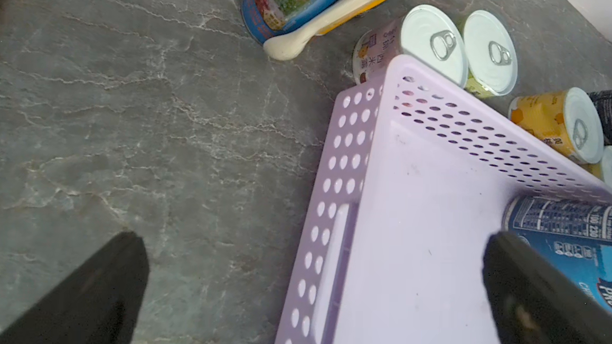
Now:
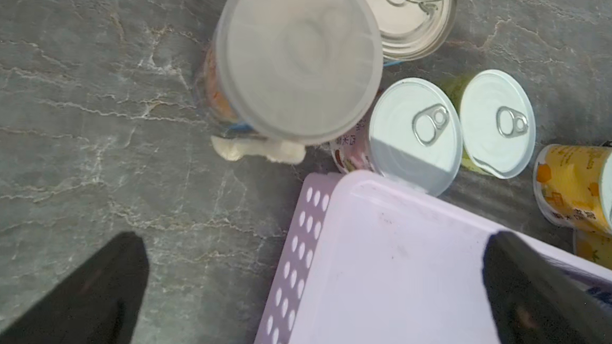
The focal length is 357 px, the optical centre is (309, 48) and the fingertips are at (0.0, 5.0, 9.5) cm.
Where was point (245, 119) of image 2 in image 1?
out of view
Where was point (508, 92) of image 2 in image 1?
[495, 31]
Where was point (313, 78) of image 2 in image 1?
out of view
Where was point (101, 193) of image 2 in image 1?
[165, 89]
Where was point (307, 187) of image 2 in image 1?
[341, 99]
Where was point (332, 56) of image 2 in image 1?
out of view
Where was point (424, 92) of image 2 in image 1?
[436, 19]
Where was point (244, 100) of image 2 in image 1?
out of view
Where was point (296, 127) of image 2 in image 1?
out of view
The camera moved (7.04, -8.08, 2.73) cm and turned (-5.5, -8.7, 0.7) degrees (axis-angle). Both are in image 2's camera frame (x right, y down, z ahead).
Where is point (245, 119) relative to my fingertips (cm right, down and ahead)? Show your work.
Match in image 1: out of view, so can't triangulate
Depth by eye ≈ 12.3 cm
Right of the camera = (x − centre x) × depth ÷ focal length = (245 − 309) × 12.3 ÷ 357 = -2.2 cm
Down from the camera = (y − centre y) × depth ÷ focal length = (119 − 48) × 12.3 ÷ 357 = 2.4 cm
Offset = (right, down, depth) − fingertips = (-2.2, 2.4, 12.3) − (0.0, 5.0, 9.5) = (-2.2, -2.6, 2.8) cm
If I closed now, would that point be between the fingertips? no
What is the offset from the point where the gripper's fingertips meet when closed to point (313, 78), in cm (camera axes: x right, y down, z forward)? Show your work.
Match in image 1: out of view, so can't triangulate
Depth by eye ≈ 12.9 cm
Right of the camera = (x − centre x) × depth ÷ focal length = (313 − 309) × 12.9 ÷ 357 = 0.1 cm
Down from the camera = (y − centre y) × depth ÷ focal length = (78 − 48) × 12.9 ÷ 357 = 1.1 cm
Offset = (right, down, depth) − fingertips = (0.1, 1.1, 12.9) − (0.0, 5.0, 9.5) = (0.1, -3.9, 3.4) cm
If I closed now, would that point be between the fingertips? no
